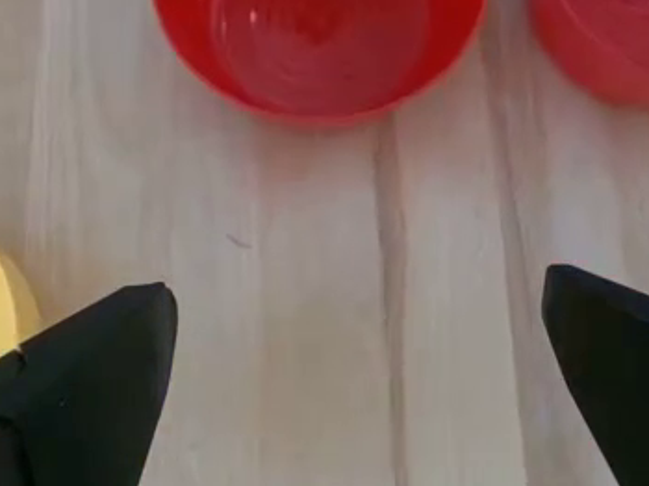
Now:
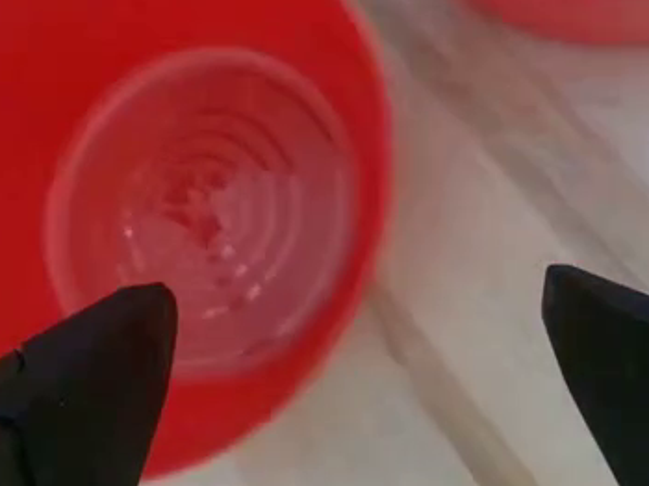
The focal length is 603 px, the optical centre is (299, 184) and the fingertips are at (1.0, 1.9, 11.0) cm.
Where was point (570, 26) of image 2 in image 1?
[570, 63]
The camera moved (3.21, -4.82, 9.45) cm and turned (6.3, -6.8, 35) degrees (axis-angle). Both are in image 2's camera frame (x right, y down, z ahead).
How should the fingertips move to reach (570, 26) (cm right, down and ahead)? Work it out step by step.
Same point in image 1: (570, 63)
Lens distortion: small
Without the rotation = (570, 63) rotated by (-6.3, 6.8, -35) degrees = (542, -35)
Disparity in y = -35 - 26 = -61 px
Pixels from centre = -35 - 184 = -219 px
Depth = (focal length · move down - pixels from centre · move ahead) / disparity = (603 · (-4.82) - (-219) · 9.45) / (-61) = (-2906.46 - (-2069.55)) / (-61) = -836.91 / (-61) = 13.7 cm
Right of the camera = (x - centre x) · depth / focal length = (570 - 299) · 13.7 / 603 = 6.2 cm
Down from the camera = (y - centre y) · depth / focal length = (26 - 184) · 13.7 / 603 = -3.6 cm
Offset = (right, down, depth) - fingertips = (6.2, -3.6, 13.7) - (1.0, 1.9, 11.0) = (5.2, -5.5, 2.7) cm
Between the fingers? no
